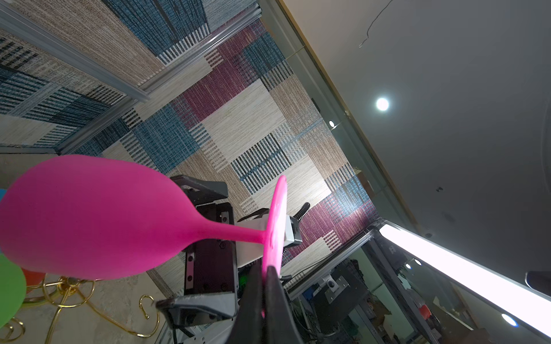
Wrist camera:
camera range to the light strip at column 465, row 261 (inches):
20.7
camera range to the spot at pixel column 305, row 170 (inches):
33.0
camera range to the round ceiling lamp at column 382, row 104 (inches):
77.6
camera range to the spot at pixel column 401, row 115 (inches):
72.2
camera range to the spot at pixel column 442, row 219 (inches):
84.8
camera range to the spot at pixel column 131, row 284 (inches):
26.7
